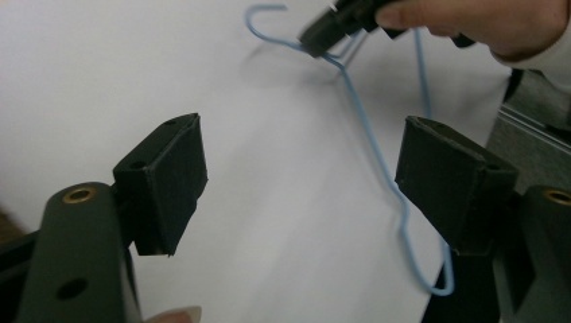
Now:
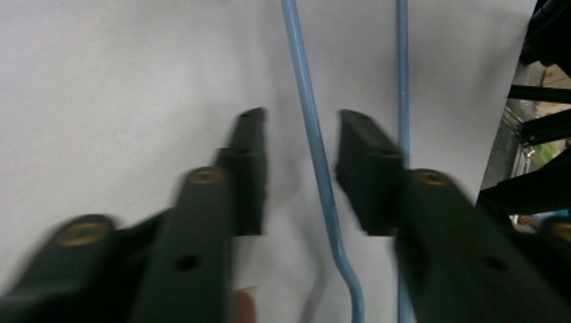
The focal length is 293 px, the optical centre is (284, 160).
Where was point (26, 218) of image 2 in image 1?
[278, 162]
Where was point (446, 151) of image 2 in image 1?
hidden
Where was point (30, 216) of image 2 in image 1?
[279, 162]
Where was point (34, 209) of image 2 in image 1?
[280, 160]
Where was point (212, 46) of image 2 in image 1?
[331, 106]
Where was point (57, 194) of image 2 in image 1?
[285, 156]
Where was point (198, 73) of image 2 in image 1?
[327, 116]
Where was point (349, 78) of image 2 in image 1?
[393, 115]
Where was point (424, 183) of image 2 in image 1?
on the gripper
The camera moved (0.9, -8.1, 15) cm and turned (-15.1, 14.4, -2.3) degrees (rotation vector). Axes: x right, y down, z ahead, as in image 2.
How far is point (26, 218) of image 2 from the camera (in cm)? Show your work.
Same point in image 1: (278, 162)
Lens distortion: small
With the camera's turn undone = (278, 162) rotated by (15.1, -14.4, 2.3) degrees = (202, 79)
Parallax in x = 202 - 26 = 176 px
Pixels from centre = 202 - 284 = -82 px
Depth = (focal length × move right - pixels from centre × move ahead) / parallax = (293 × 0.9 - (-82) × 15) / 176 = (263.7 - (-1230)) / 176 = 1493.7 / 176 = 8.5 cm
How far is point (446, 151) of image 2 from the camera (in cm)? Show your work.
Same point in image 1: hidden, so can't triangulate
Depth by eye ≈ 14.8 cm
